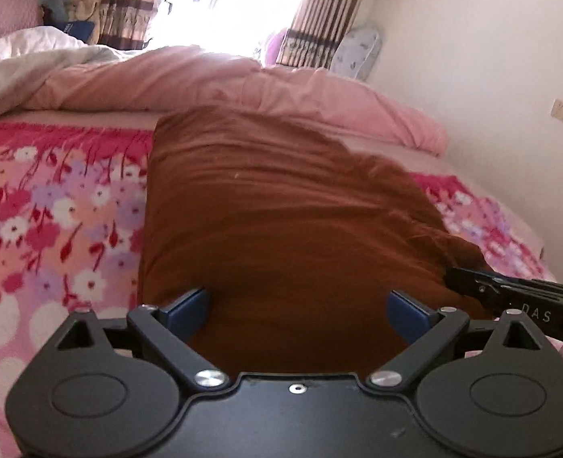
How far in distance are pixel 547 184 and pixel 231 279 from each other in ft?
4.962

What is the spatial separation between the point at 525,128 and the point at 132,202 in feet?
5.344

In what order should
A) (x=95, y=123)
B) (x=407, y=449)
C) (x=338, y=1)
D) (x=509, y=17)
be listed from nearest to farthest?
(x=407, y=449), (x=95, y=123), (x=509, y=17), (x=338, y=1)

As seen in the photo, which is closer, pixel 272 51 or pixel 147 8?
pixel 147 8

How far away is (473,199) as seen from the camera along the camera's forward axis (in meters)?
0.613

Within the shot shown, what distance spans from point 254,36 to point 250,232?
9.558 feet

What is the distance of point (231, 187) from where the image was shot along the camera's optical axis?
197 millimetres

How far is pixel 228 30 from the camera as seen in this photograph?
7.879 ft

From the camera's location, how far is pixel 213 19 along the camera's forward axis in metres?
2.341

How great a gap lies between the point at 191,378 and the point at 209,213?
0.130 m

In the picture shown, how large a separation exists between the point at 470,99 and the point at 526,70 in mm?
417

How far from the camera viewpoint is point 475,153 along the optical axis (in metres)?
1.362

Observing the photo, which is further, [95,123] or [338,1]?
[338,1]

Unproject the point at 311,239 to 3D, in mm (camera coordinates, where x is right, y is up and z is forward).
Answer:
(18, -6, 175)

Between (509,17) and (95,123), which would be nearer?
(95,123)

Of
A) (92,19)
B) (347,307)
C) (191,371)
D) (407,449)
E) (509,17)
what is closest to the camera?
(407,449)

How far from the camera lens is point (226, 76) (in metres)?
0.713

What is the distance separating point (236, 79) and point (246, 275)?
730 millimetres

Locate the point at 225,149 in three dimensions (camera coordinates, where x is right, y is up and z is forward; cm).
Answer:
(-4.7, 6.6, 23.9)

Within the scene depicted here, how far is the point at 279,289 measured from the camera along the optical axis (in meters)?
0.152

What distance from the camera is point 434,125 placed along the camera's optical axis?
3.054 feet

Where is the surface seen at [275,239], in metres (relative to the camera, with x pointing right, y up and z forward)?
(-0.003, -0.006, 0.170)

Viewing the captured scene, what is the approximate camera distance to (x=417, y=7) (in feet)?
5.374
